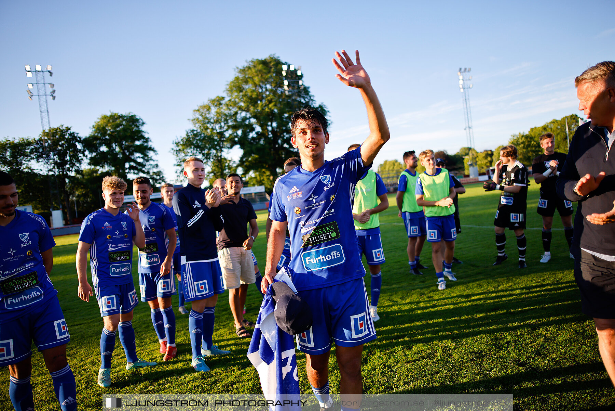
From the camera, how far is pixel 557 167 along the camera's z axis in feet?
21.4

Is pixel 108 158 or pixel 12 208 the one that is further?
pixel 108 158

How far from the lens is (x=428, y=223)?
20.2ft

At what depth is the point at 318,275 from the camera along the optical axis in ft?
7.88

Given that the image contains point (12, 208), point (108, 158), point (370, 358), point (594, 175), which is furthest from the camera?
point (108, 158)

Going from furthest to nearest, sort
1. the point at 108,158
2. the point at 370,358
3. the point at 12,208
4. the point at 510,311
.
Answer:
the point at 108,158
the point at 510,311
the point at 370,358
the point at 12,208

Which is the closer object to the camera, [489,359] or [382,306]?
[489,359]

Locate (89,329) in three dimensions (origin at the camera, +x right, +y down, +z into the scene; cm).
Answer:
(-403, 229, 613)

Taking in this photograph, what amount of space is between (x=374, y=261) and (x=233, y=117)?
39724 mm

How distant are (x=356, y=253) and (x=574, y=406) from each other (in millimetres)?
2162

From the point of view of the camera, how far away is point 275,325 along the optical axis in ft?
7.99

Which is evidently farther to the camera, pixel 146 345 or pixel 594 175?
pixel 146 345

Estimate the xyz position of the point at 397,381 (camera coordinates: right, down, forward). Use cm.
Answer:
(89, 174, 329)

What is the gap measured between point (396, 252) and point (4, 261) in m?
8.88

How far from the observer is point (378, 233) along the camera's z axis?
512 cm

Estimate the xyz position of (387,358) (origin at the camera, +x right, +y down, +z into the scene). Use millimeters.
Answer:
(913, 1740, 3783)

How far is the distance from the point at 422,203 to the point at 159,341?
4834mm

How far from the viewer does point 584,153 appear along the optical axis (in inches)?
99.7

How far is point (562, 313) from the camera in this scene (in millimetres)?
4301

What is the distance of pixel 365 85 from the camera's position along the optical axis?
2.14m

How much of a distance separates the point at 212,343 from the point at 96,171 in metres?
53.8

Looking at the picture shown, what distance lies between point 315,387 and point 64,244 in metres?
27.5

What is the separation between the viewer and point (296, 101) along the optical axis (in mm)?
40781
